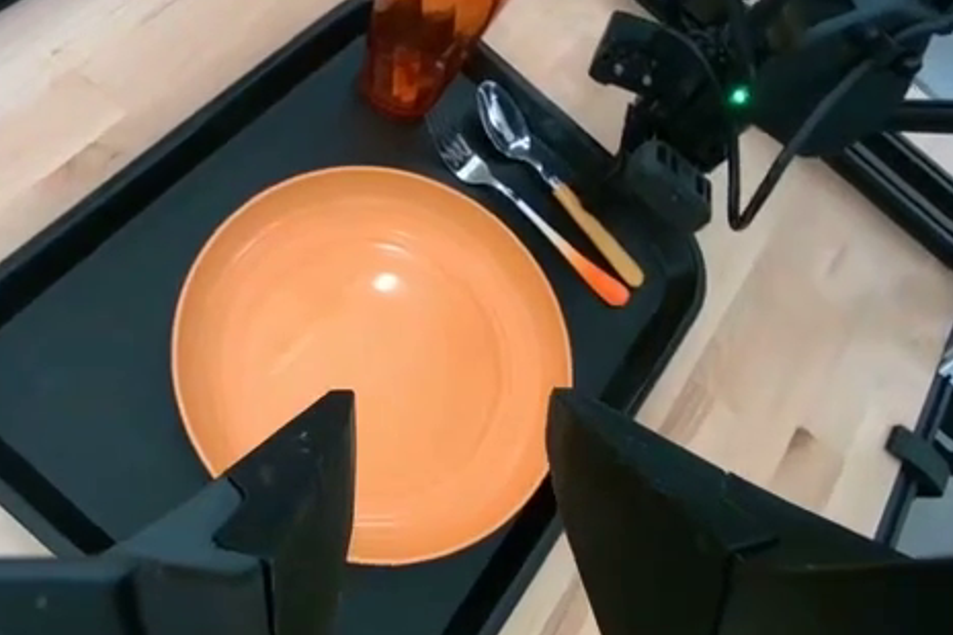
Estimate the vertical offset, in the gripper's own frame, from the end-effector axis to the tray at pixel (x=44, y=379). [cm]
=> 11.1 cm down
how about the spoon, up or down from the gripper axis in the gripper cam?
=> Up
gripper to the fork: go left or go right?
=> Right
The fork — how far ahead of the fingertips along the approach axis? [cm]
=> About 40.8 cm
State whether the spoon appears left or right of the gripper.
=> Right
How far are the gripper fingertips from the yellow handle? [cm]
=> About 42.5 cm
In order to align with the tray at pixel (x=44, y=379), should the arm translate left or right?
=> Left
